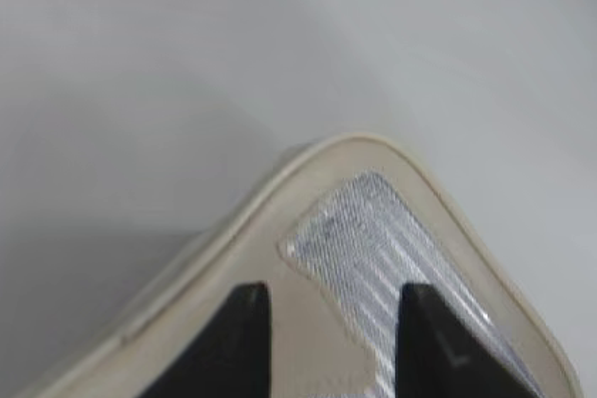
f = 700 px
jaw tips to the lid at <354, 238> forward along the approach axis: 102 mm
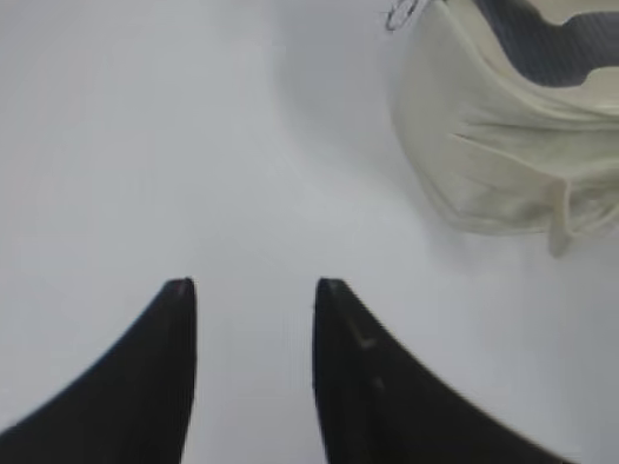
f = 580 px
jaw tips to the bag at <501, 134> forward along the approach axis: 240 mm
